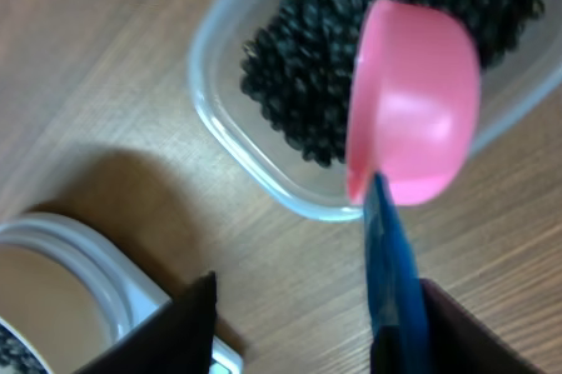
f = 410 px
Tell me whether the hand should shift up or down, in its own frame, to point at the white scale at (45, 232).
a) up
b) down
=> b
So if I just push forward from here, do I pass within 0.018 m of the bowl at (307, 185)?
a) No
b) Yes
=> a
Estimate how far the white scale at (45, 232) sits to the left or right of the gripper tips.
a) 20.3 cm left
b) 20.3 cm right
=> a
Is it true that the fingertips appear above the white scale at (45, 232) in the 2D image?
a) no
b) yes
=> a
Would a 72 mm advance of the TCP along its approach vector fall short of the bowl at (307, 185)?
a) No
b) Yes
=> b
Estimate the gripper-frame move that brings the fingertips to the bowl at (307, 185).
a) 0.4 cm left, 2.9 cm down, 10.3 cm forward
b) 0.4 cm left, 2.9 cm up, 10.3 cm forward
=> a
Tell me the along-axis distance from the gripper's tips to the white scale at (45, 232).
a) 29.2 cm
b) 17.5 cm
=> b
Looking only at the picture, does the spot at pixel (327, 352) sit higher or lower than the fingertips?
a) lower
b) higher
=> a
